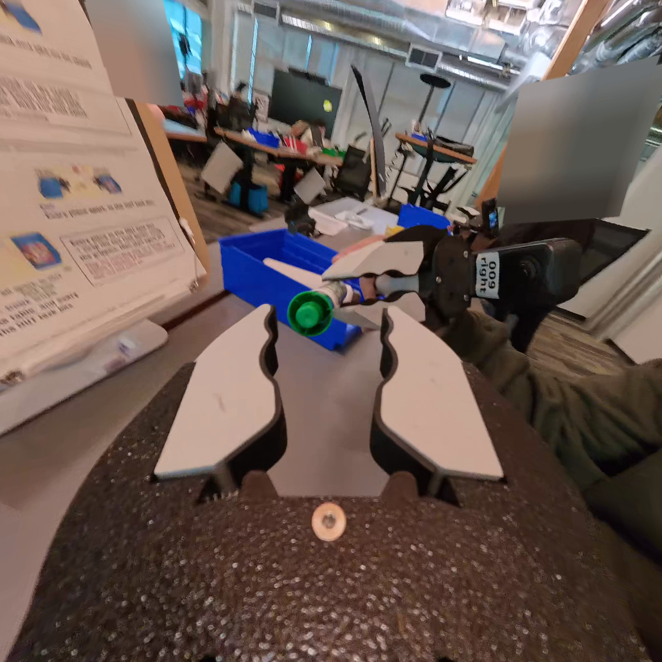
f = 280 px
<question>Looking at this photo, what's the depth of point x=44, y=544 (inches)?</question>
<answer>About 8.4 inches from the camera.</answer>
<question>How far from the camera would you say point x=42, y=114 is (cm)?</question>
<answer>That's 23.6 centimeters.</answer>
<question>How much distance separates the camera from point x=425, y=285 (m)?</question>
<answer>I'd say 0.249 meters.</answer>
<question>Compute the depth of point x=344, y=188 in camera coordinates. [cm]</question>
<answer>Approximately 435.1 centimeters.</answer>
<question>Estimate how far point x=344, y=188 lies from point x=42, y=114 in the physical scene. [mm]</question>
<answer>Best guess: 4622 millimeters.</answer>
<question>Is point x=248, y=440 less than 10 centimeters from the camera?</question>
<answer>yes</answer>
